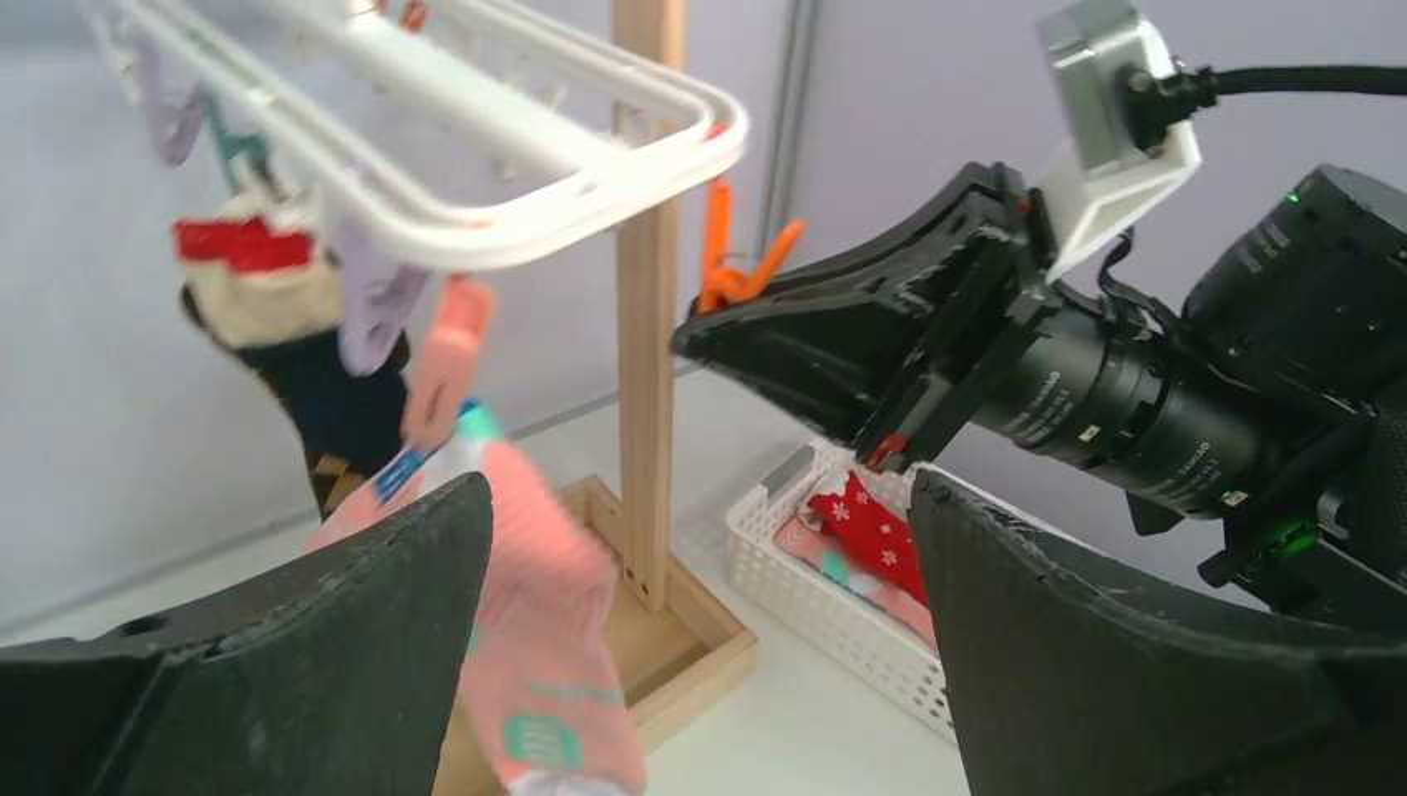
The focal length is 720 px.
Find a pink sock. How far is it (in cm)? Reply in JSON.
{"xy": [540, 680], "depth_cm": 34.7}
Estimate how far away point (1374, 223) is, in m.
0.19
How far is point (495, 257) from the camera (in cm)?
19.6
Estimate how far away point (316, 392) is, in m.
0.32
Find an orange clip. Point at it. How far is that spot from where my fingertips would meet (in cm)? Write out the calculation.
Where the fingertips would meet: pixel (699, 485), depth ≈ 14.9 cm
Orange clip: pixel (457, 332), depth ≈ 20.1 cm
Forward = object depth - fingertip depth = 20.1 - 14.9 = 5.2 cm
Right of the fingertips ≈ -6.9 cm
Down from the fingertips ≈ -3.7 cm
Distance = √(forward² + right² + down²) = √(5.2² + (-6.9)² + (-3.7)²) = 9.4 cm
